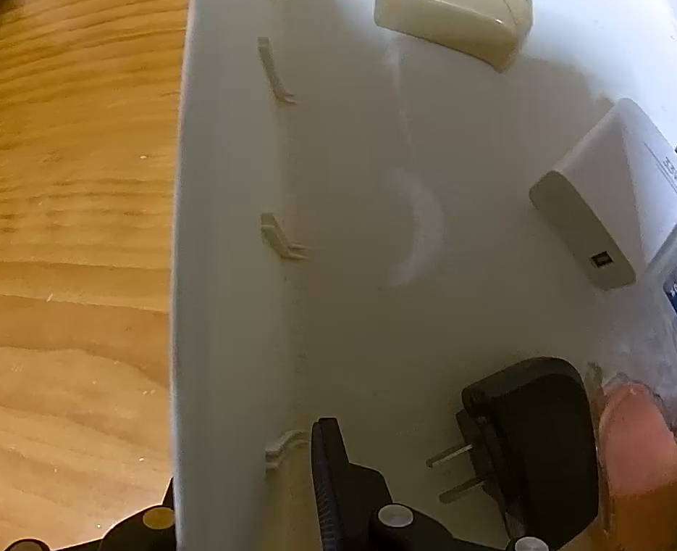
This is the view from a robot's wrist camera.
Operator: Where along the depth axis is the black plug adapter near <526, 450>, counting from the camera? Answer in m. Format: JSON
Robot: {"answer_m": 0.112}
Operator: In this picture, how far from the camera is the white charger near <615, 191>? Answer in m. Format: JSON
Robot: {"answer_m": 0.125}
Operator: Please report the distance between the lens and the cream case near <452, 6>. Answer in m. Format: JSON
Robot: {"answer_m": 0.141}
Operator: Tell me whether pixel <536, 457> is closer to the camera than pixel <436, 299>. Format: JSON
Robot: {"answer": true}
